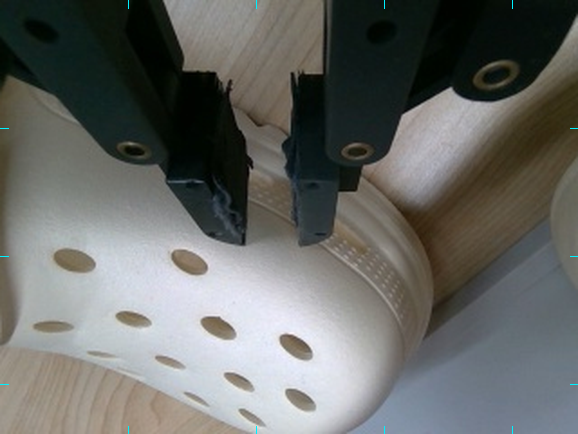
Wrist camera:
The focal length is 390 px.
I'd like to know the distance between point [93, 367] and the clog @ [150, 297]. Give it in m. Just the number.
0.192

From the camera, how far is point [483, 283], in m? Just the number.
0.145

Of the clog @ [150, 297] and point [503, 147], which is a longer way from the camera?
point [503, 147]

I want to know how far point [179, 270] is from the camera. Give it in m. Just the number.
0.096

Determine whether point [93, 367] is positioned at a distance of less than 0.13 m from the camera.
no

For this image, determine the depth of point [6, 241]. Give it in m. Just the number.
0.098

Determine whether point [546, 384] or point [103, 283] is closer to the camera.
point [103, 283]

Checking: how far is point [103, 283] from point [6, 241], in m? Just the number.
0.026

